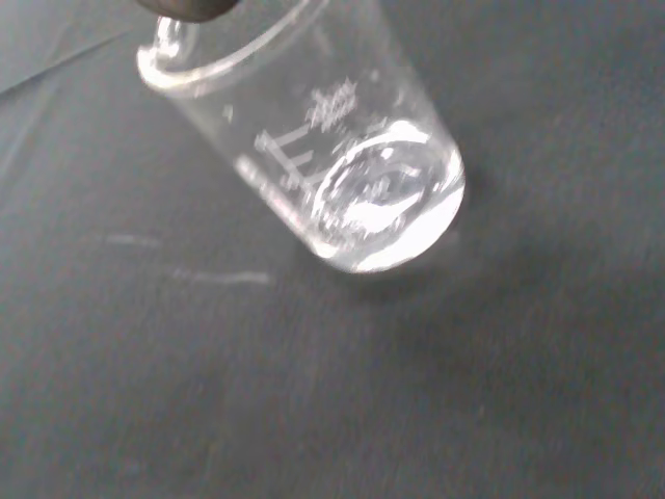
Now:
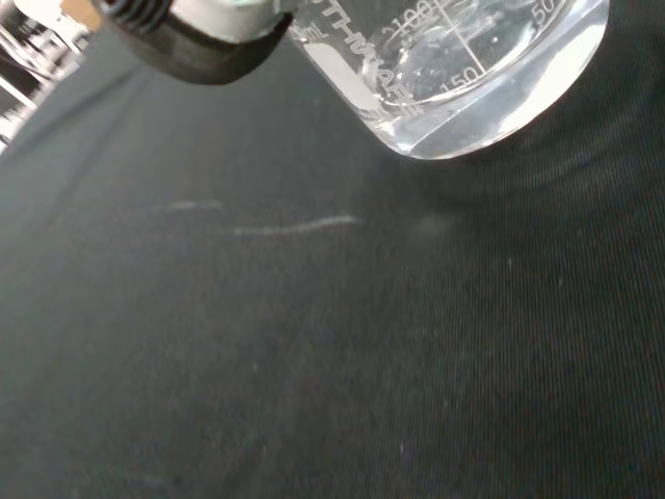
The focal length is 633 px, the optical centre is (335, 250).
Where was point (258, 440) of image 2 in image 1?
[207, 442]
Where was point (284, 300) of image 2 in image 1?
[218, 338]
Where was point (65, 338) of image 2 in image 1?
[27, 349]
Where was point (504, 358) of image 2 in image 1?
[363, 395]
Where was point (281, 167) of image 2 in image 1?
[207, 218]
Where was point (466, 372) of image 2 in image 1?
[341, 403]
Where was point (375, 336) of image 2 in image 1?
[285, 373]
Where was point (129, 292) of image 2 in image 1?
[82, 313]
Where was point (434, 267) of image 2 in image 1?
[323, 327]
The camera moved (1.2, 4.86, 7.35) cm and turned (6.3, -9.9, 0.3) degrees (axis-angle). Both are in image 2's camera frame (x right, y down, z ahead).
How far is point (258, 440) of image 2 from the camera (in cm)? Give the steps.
Same point in image 1: (207, 442)
Lens distortion: small
Corrected for the turn = (207, 442) rotated by (-6.3, 9.9, -0.3) degrees = (317, 517)
Parallax in y = 517 - 440 = 77 px
Pixels from centre = 517 - 250 = 267 px
Depth = (focal length * move down - pixels from centre * move ahead) / parallax = (633 * 4.86 - 267 * 7.35) / 77 = (3076.38 - 1962.45) / 77 = 1113.93 / 77 = 14.5 cm
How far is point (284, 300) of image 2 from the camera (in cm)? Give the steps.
Same point in image 1: (218, 338)
Lens distortion: small
Corrected for the turn = (218, 338) rotated by (-6.3, 9.9, -0.3) degrees = (328, 409)
Parallax in y = 409 - 300 = 109 px
Pixels from centre = 409 - 250 = 159 px
Depth = (focal length * move down - pixels from centre * move ahead) / parallax = (633 * 4.86 - 159 * 7.35) / 109 = (3076.38 - 1168.65) / 109 = 1907.73 / 109 = 17.5 cm
